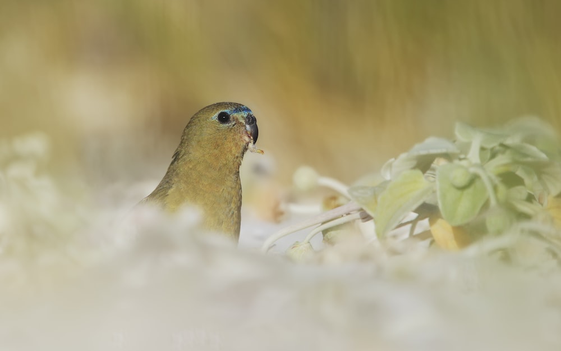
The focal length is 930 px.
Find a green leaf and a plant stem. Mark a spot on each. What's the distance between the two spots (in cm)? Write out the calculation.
Green leaf: at (419, 156), depth ≈ 37.8 cm
Plant stem: at (310, 223), depth ≈ 38.8 cm
Offset in the image plane ≈ 5.2 cm
Depth offset = 38.8 − 37.8 = 1.0 cm
Straight-line distance = √(offset in the image plane² + depth offset²) = √(5.2² + 1.0²) = 5.3 cm
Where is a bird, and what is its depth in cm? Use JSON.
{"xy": [210, 167], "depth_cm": 47.0}
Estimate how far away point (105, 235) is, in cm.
32.4
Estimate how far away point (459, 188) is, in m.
0.35
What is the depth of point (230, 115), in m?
0.47
